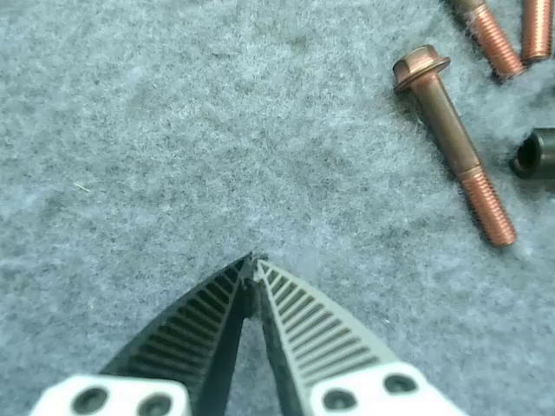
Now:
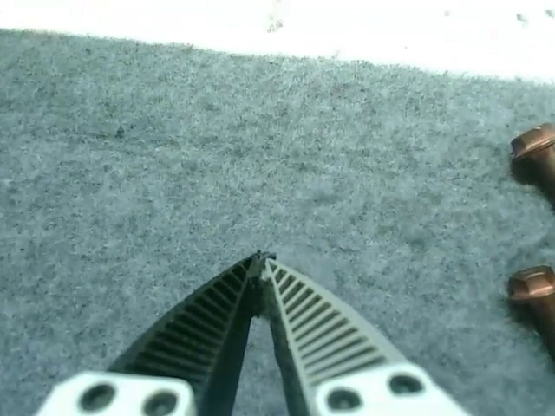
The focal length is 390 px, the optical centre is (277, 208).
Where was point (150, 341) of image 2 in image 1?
on the gripper
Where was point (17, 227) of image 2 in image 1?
out of view
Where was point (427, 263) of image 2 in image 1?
[309, 63]
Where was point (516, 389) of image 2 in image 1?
[401, 183]
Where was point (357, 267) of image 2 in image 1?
[233, 73]
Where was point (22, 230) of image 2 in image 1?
out of view
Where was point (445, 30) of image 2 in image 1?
out of view
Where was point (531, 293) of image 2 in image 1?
[412, 73]
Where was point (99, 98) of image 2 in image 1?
out of view
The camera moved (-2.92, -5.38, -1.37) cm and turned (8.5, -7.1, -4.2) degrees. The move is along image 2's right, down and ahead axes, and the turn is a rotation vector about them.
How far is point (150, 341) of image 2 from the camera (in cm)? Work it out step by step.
Match in image 1: it moves with the camera, so can't triangulate
Estimated depth ≈ 9.0 cm
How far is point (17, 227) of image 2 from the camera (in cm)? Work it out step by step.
Match in image 1: out of view, so can't triangulate
Estimated depth ≈ 18.7 cm
